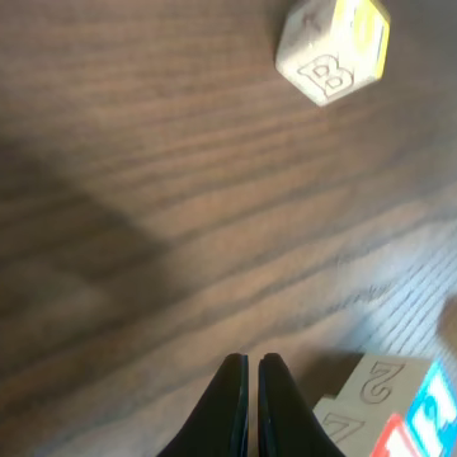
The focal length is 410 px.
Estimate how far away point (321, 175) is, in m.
0.17
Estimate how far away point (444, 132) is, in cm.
25.2
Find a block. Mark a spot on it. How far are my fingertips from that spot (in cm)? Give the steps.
Where the fingertips would meet: at (246, 374), depth ≈ 9.5 cm
Block: at (333, 45), depth ≈ 14.5 cm
Forward = object depth − fingertip depth = 14.5 − 9.5 = 5.0 cm
Right of the fingertips ≈ 3.0 cm
Down from the fingertips ≈ -9.9 cm
Straight-line distance = √(forward² + right² + down²) = √(5.0² + 3.0² + (-9.9)²) = 11.5 cm
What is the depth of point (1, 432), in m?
0.09
